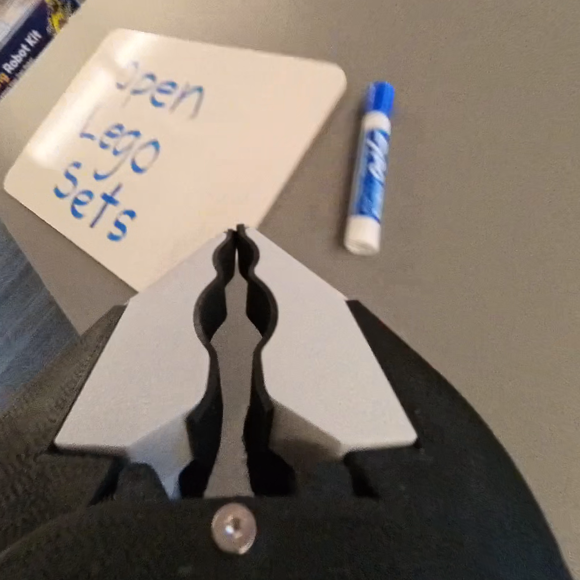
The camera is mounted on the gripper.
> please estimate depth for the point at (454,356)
The point at (454,356) is at a depth of 21.5 centimeters.
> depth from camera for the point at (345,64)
The distance between the lens and the point at (345,64) is 29.2 centimeters.
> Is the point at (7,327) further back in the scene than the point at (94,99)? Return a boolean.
true
